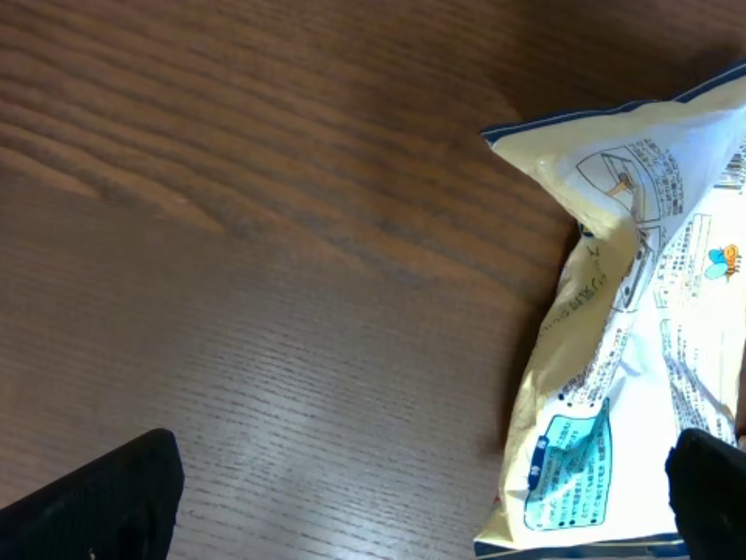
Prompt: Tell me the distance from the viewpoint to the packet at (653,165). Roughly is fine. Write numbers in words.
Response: Seventeen centimetres.

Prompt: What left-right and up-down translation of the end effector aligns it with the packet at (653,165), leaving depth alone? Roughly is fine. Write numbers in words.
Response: Eight centimetres to the right / three centimetres up.

